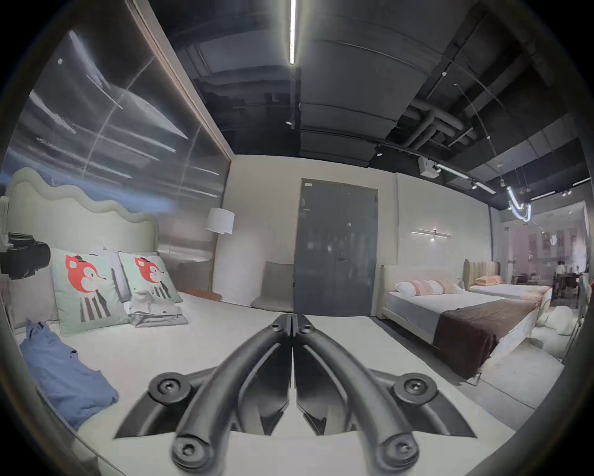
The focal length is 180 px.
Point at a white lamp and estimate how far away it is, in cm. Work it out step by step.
Pixel: (219, 222)
Endpoints: (217, 233), (223, 209)
Size in pixels = sqrt((223 - 217)**2 + (233 - 209)**2) = 25 px
Physical size ~ 32.0 cm
Depth = focal length * physical size / size in pixels = 180 * 32.0 / 25 = 230.4 cm
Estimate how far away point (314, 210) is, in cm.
297.8
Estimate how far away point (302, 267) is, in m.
2.87
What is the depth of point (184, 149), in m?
1.67
